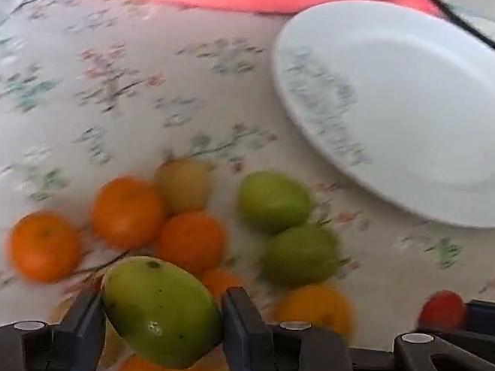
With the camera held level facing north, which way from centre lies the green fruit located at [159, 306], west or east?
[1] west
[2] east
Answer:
1
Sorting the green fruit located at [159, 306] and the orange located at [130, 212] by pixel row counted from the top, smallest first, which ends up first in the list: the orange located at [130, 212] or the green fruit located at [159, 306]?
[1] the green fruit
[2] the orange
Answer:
2
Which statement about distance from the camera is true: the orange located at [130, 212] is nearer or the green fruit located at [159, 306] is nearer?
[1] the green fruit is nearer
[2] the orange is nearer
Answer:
1
